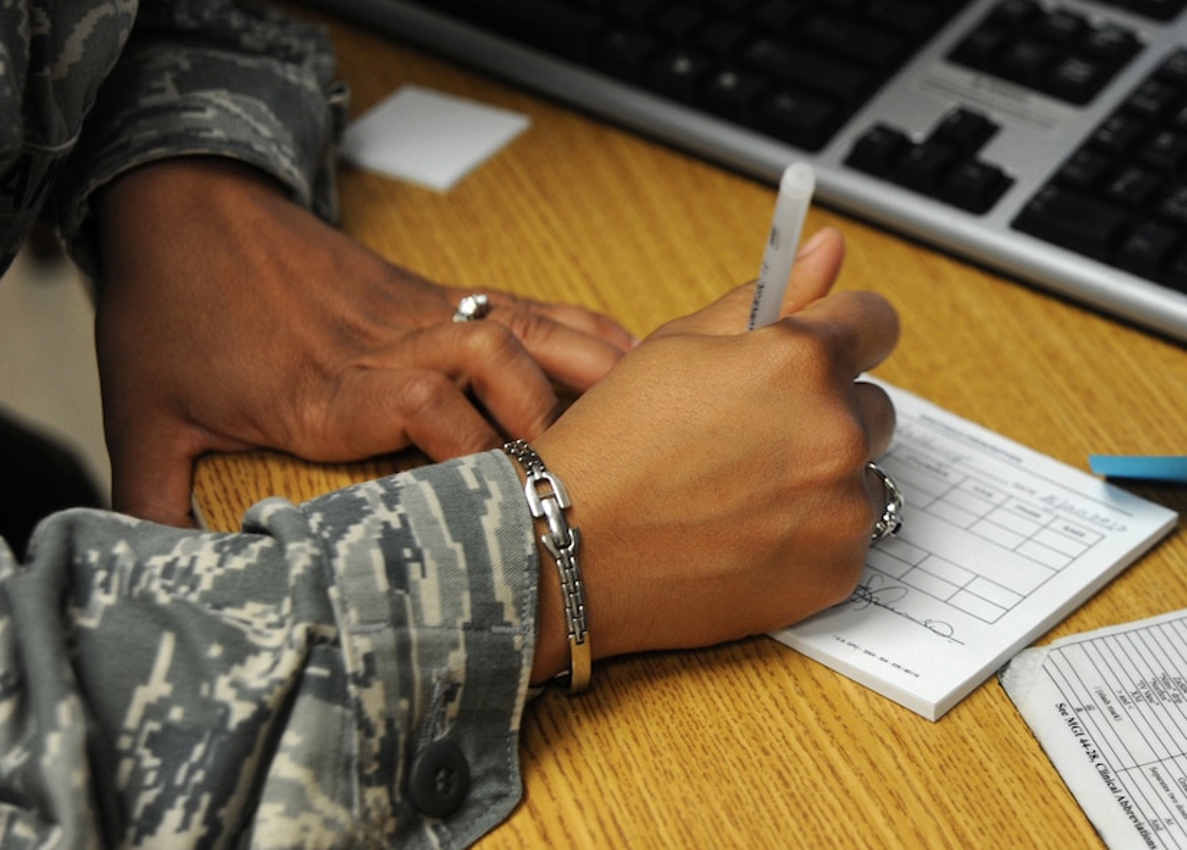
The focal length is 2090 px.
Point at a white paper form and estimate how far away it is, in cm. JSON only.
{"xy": [971, 560], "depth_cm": 60.1}
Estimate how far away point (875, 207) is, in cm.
71.1
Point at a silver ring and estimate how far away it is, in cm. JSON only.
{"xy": [891, 506], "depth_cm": 60.7}
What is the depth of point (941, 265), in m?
0.707
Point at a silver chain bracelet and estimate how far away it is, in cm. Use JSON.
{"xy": [563, 555], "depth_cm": 56.0}
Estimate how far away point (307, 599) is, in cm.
53.2
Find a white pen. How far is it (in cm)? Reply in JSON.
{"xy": [781, 243], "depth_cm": 58.4}
